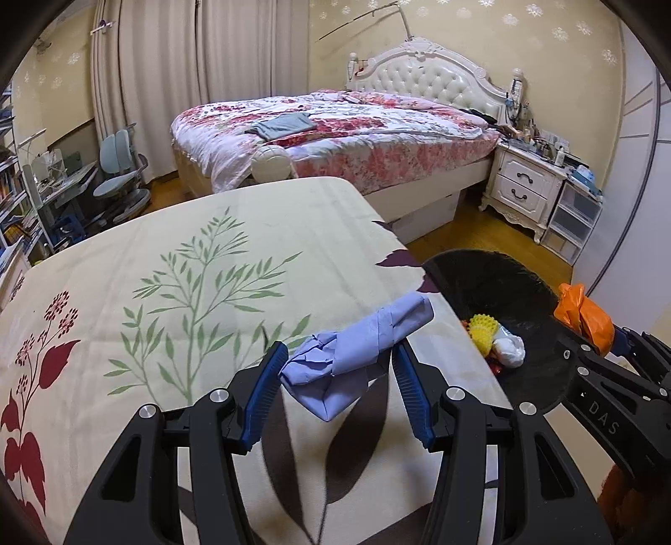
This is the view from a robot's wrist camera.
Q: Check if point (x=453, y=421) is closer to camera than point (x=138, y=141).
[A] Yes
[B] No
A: [A]
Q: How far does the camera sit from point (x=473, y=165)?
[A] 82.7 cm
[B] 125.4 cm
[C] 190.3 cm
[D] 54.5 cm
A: [B]
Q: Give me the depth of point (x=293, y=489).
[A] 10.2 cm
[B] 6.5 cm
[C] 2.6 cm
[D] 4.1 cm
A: [A]
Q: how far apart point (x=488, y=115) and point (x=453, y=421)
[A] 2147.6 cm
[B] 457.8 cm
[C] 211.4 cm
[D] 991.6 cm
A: [C]
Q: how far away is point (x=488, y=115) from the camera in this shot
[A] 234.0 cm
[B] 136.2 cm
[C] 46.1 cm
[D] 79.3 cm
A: [B]
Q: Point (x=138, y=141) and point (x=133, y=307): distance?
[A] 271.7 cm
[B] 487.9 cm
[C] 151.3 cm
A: [A]
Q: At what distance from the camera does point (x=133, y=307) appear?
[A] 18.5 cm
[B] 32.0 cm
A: [A]
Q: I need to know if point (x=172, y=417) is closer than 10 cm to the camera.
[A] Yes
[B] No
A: [A]
